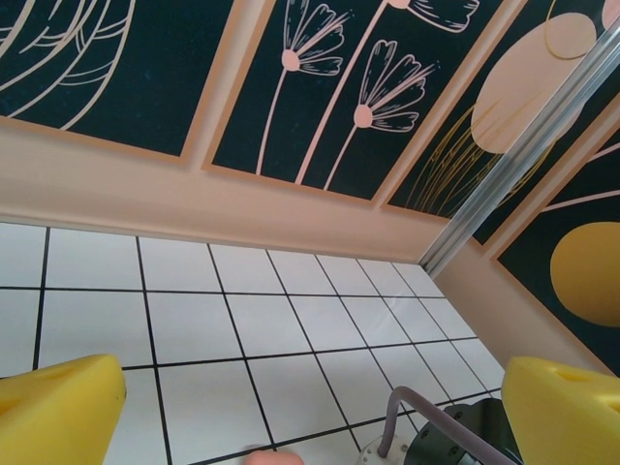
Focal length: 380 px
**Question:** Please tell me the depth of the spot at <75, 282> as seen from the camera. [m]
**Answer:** Roughly 0.413 m

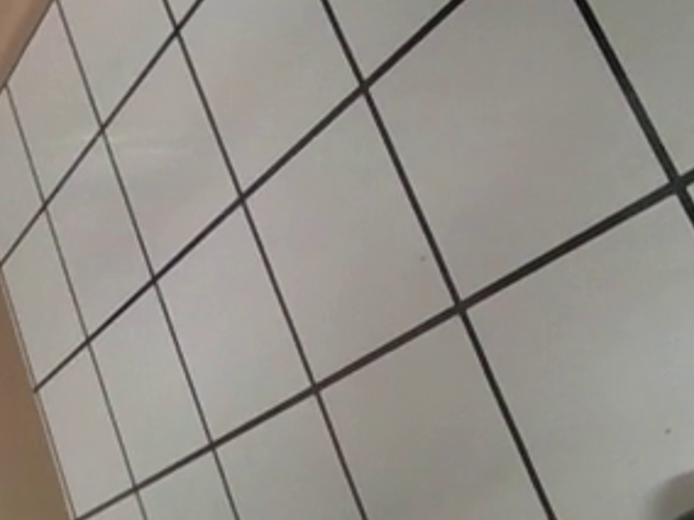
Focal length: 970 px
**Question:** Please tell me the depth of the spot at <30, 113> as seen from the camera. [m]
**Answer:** Roughly 0.642 m

